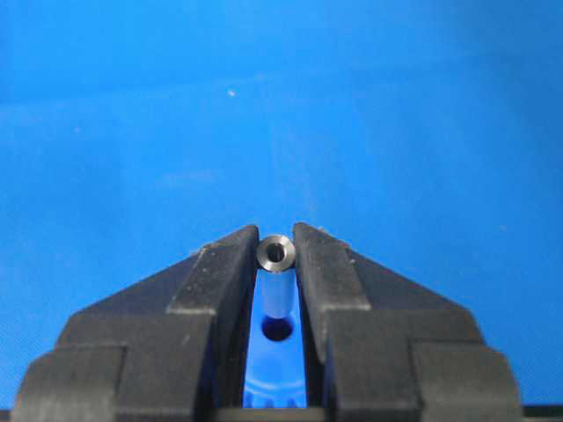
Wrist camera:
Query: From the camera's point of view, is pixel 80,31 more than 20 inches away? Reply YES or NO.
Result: NO
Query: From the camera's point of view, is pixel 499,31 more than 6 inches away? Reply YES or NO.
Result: YES
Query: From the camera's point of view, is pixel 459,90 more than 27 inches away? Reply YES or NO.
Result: NO
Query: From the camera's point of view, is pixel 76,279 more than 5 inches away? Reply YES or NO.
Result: YES
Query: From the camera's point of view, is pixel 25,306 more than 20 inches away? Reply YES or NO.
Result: NO
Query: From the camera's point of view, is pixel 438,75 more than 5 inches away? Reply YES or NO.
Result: YES
